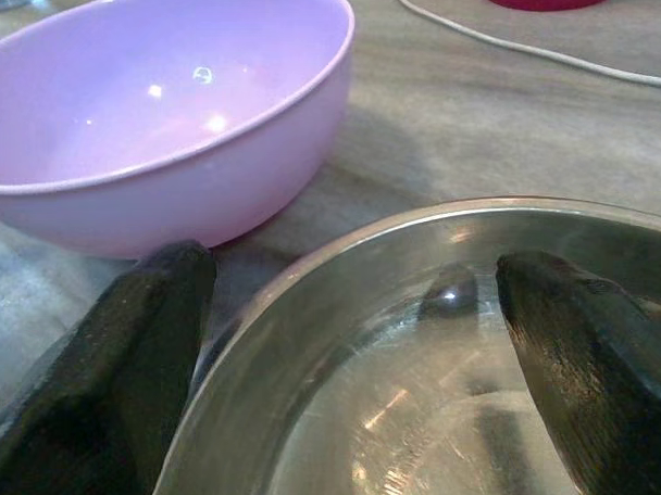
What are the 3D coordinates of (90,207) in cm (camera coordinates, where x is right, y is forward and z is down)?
(-5.4, 9.9, -0.9)

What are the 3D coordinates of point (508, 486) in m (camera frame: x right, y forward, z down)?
(0.039, 0.097, 0.053)

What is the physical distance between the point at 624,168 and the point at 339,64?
0.117 metres

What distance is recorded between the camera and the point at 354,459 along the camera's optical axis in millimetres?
107

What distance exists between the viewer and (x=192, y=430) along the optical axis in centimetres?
9.2

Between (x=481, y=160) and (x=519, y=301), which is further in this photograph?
(x=481, y=160)

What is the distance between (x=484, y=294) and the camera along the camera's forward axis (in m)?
0.123

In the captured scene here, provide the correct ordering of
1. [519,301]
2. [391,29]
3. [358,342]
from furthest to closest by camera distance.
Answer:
[391,29] → [358,342] → [519,301]

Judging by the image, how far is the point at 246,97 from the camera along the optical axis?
203 mm

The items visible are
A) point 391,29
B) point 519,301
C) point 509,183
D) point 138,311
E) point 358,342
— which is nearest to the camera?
point 138,311

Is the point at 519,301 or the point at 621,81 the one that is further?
the point at 621,81

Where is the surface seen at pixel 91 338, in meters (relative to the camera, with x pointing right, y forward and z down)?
(-0.033, 0.061, 0.013)

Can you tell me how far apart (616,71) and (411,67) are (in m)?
0.100

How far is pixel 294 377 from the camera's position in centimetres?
11.2

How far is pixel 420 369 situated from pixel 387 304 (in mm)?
19

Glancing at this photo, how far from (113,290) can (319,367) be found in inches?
2.35

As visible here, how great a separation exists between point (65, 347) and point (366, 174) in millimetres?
142

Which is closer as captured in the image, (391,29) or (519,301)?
(519,301)

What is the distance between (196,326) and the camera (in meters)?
0.084

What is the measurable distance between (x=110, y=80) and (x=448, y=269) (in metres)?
0.172

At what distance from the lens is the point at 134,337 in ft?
0.204

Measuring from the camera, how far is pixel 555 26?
24.8cm

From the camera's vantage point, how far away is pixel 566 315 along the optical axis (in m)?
0.072
